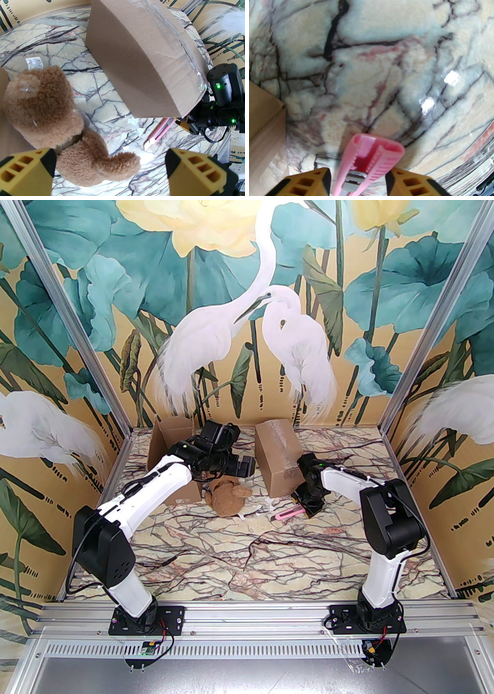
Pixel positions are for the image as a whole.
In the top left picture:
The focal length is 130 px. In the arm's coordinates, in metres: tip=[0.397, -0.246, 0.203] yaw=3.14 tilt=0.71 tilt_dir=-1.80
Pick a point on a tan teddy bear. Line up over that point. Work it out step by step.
Tan teddy bear: at (47, 118)
Going straight down, the gripper lands at: (91, 137)
Error right in the picture ~ -0.061 m
Error up in the picture ~ 0.027 m
Picture right, in the arm's axes = (cos(yaw), sin(yaw)) = (cos(3.14), sin(3.14)) = (-1.000, 0.002)
Picture up, in the arm's axes = (-sin(yaw), cos(yaw)) = (-0.002, -1.000)
Move = error right * picture right + error up * picture up = -0.061 * (-1.000, 0.002) + 0.027 * (-0.002, -1.000) = (0.061, -0.027) m
New position = tip + move = (0.397, -0.246) + (0.061, -0.027) = (0.458, -0.273) m
Distance to move = sqrt(0.061**2 + (-0.027)**2) = 0.067 m
Lined up before the move (within 0.02 m)? 0.067 >= 0.02, so no
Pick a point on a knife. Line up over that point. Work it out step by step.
Knife: at (159, 133)
Going straight down, the gripper lands at: (91, 137)
Error right in the picture ~ 0.180 m
Error up in the picture ~ -0.012 m (as if seen from straight overhead; perspective puts the point's pixel above the landing spot)
Picture right, in the arm's axes = (cos(yaw), sin(yaw)) = (cos(3.14), sin(3.14)) = (-1.000, 0.002)
Picture up, in the arm's axes = (-sin(yaw), cos(yaw)) = (-0.002, -1.000)
Move = error right * picture right + error up * picture up = 0.180 * (-1.000, 0.002) + (-0.012) * (-0.002, -1.000) = (-0.180, 0.012) m
New position = tip + move = (0.397, -0.246) + (-0.180, 0.012) = (0.217, -0.234) m
Distance to move = sqrt((-0.180)**2 + 0.012**2) = 0.180 m
Lined up before the move (within 0.02 m)? 0.180 >= 0.02, so no
